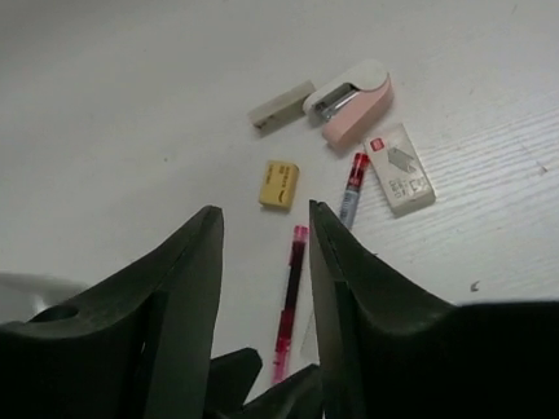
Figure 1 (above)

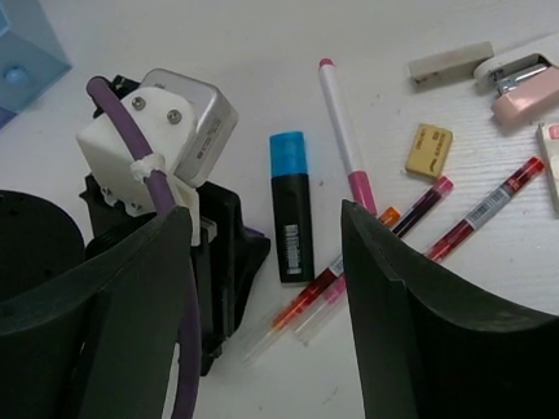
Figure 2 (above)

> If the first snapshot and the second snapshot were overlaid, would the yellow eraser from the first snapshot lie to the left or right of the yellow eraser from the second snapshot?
Left.
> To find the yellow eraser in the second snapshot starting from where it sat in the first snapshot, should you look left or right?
Right.
